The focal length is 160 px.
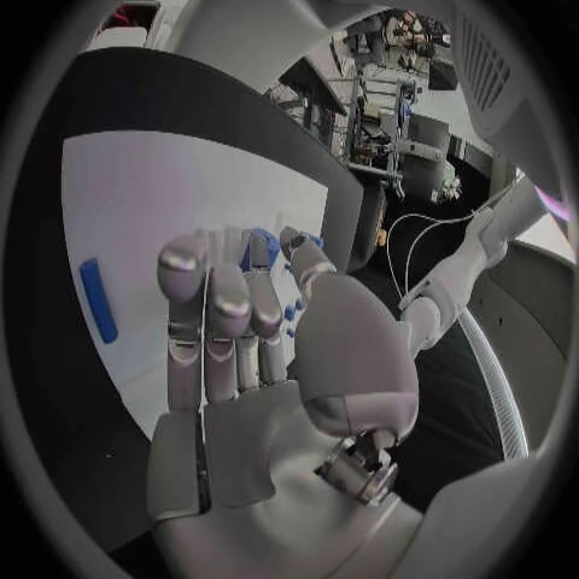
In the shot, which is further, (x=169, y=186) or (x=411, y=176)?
(x=411, y=176)

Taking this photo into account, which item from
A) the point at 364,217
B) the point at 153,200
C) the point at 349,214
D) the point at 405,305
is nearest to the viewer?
the point at 153,200

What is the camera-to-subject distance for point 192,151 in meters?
0.11

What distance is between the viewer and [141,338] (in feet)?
0.37

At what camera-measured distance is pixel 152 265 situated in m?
0.11

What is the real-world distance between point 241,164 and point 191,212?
0.07m

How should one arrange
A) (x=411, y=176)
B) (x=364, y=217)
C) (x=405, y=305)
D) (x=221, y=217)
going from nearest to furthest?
(x=221, y=217), (x=405, y=305), (x=411, y=176), (x=364, y=217)

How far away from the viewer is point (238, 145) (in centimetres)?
13.9

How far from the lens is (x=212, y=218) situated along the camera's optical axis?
0.475 feet

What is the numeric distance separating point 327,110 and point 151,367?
179.8 centimetres

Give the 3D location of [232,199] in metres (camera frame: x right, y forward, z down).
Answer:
(-0.056, 0.155, -0.076)

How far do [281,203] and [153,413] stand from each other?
28.0cm

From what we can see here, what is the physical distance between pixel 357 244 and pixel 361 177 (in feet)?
1.56

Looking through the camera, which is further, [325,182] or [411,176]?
[411,176]

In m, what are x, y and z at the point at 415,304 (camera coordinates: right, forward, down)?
(0.271, 0.272, 0.025)

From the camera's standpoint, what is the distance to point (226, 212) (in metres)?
0.15

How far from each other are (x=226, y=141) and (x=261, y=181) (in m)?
0.06

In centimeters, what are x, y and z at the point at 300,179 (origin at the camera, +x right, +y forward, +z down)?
(2.6, 23.9, -14.3)

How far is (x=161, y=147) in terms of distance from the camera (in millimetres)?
84

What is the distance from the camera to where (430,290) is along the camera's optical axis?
0.913 feet

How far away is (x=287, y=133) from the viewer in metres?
0.18

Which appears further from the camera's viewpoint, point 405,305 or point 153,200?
point 405,305

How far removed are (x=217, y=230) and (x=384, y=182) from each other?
1.58m
